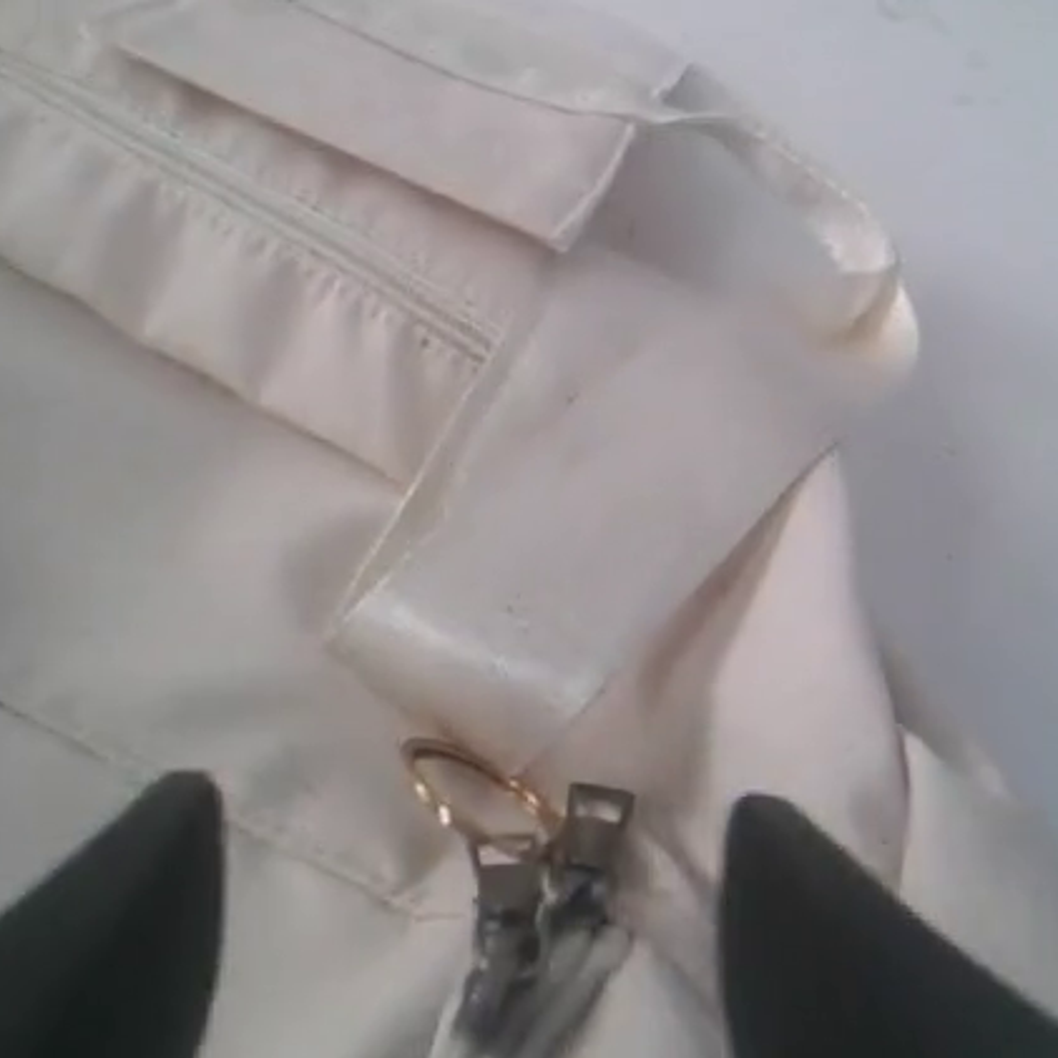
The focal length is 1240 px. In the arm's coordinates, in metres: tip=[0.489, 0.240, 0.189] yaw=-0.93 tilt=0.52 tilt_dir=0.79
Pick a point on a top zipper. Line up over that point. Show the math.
Top zipper: pixel (297, 224)
Spot straight below the gripper: (517, 810)
Offset right in the picture ≈ -0.046 m
Offset up in the picture ≈ 0.120 m
Picture right, in the arm's axes = (cos(yaw), sin(yaw)) = (cos(-0.93), sin(-0.93)) = (0.598, -0.802)
Picture up, in the arm's axes = (-sin(yaw), cos(yaw)) = (0.802, 0.598)
Move = offset right · picture right + offset up · picture up = -0.046 · (0.598, -0.802) + 0.120 · (0.802, 0.598) = (0.069, 0.109) m
Goal = tip + move = (0.489, 0.240) + (0.069, 0.109) = (0.558, 0.349) m
Length of the move = √(0.069² + 0.109²) = 0.129 m
Already lined up (within 0.02 m)? 0.129 ≥ 0.02, so no
